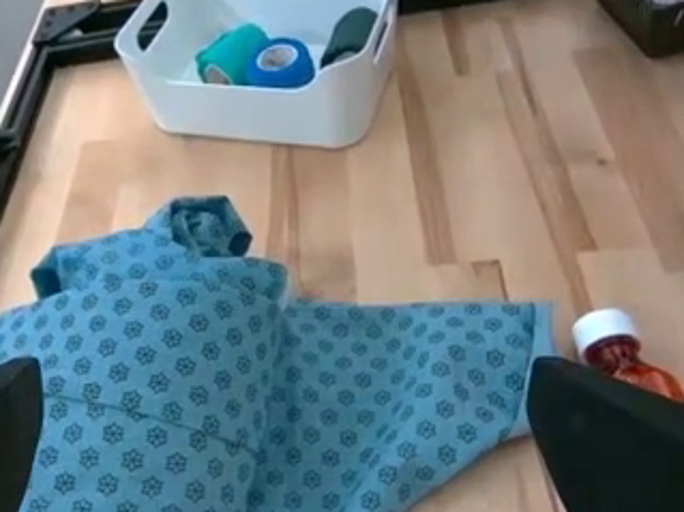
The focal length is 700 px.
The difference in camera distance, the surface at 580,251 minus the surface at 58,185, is -7.9 cm.
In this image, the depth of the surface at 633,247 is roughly 43.5 cm.
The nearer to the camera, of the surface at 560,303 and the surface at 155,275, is the surface at 155,275.
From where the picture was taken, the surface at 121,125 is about 55.7 cm away.
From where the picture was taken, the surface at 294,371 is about 37.8 cm away.
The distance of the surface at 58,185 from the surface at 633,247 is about 39.9 cm.
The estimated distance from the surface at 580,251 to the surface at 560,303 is 4.0 cm.
